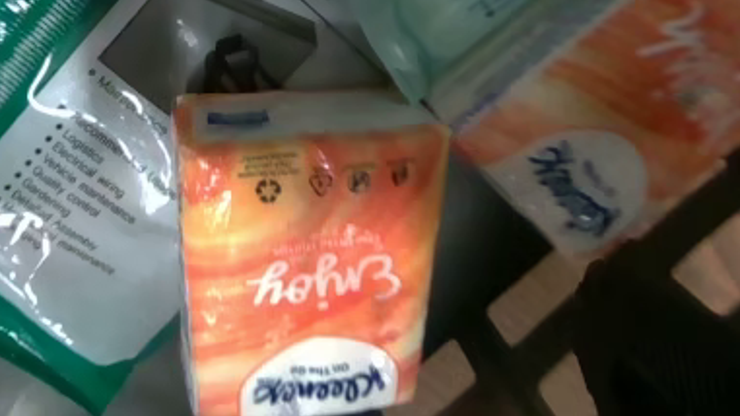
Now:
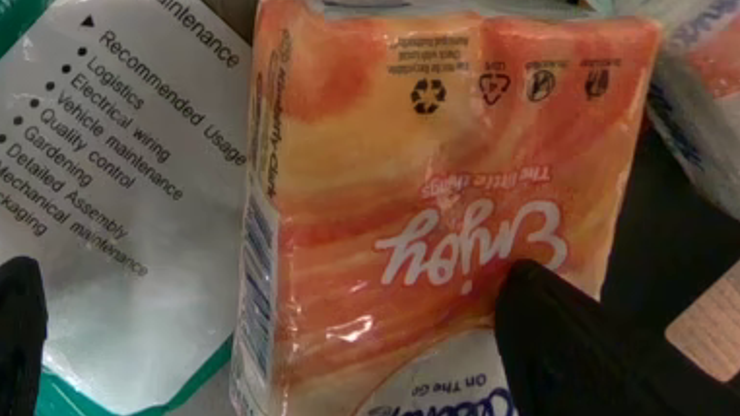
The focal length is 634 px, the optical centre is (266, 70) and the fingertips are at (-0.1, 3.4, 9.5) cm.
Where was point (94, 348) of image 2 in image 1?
[81, 322]
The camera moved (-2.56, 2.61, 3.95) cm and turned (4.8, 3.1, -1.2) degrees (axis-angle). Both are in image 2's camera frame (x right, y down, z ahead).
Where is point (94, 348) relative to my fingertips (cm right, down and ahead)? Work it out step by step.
Same point in image 1: (81, 322)
Lens distortion: small
Corrected for the turn = (81, 322) rotated by (-4.8, -3.1, 1.2) degrees = (29, 387)
Disparity in x = 29 − 94 = -65 px
Pixels from centre = 29 − 266 = -237 px
Depth = (focal length × move right − pixels from centre × move ahead) ÷ disparity = (634 × (-2.56) − (-237) × 3.95) ÷ (-65) = (-1623.04 − (-936.15)) ÷ (-65) = -686.89 ÷ (-65) = 10.6 cm
Right of the camera = (x − centre x) × depth ÷ focal length = (94 − 266) × 10.6 ÷ 634 = -2.9 cm
Down from the camera = (y − centre y) × depth ÷ focal length = (348 − 70) × 10.6 ÷ 634 = 4.6 cm
Offset = (right, down, depth) − fingertips = (-2.9, 4.6, 10.6) − (-0.1, 3.4, 9.5) = (-2.8, 1.2, 1.1) cm
Is that point where the fingertips would close? maybe
